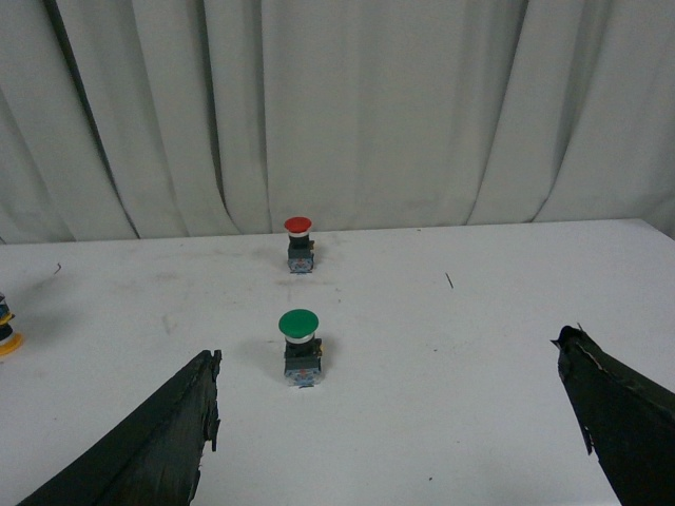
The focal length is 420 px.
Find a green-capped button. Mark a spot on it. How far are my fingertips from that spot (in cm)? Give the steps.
Where the fingertips would meet: pixel (371, 352), depth ≈ 10.0 cm
Green-capped button: pixel (299, 324), depth ≈ 40.6 cm
Forward = object depth - fingertip depth = 40.6 - 10.0 = 30.6 cm
Right of the fingertips ≈ -4.6 cm
Down from the fingertips ≈ 4.1 cm
Straight-line distance = √(forward² + right² + down²) = √(30.6² + (-4.6)² + 4.1²) = 31.2 cm
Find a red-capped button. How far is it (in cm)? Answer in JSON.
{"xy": [299, 224], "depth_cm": 58.3}
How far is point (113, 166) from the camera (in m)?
0.623
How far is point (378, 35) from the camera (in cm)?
53.8
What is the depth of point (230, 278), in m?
0.607
